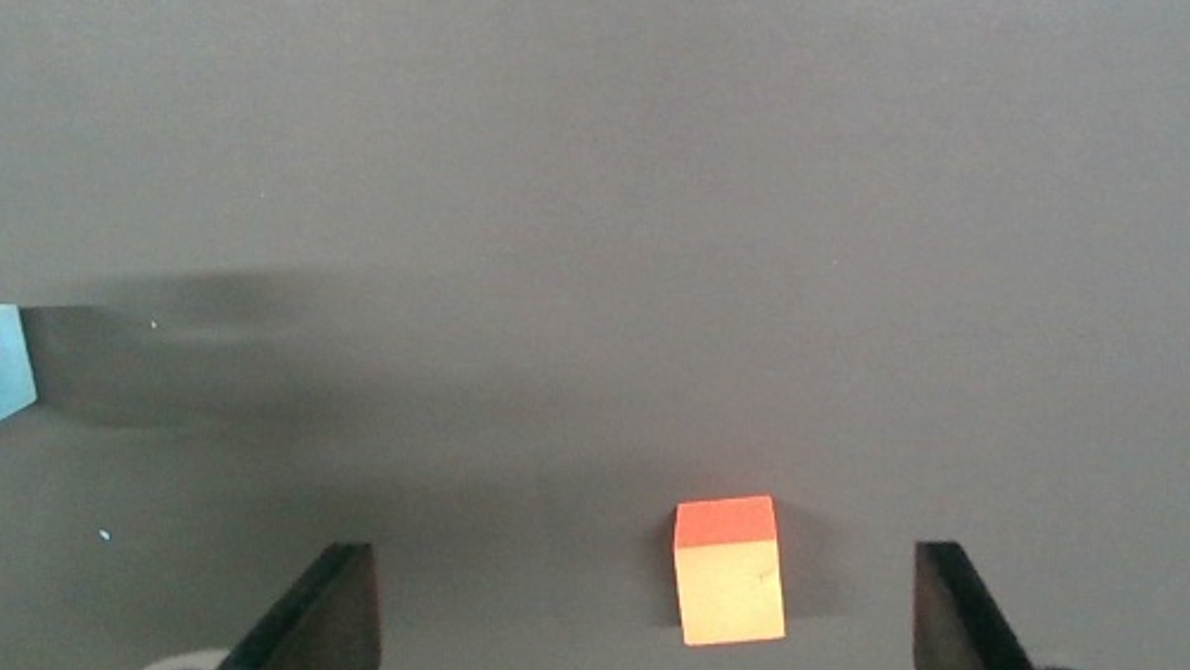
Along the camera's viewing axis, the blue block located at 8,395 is 56.4cm out.
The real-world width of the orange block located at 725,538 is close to 5.9cm.
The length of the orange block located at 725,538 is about 8.5cm.
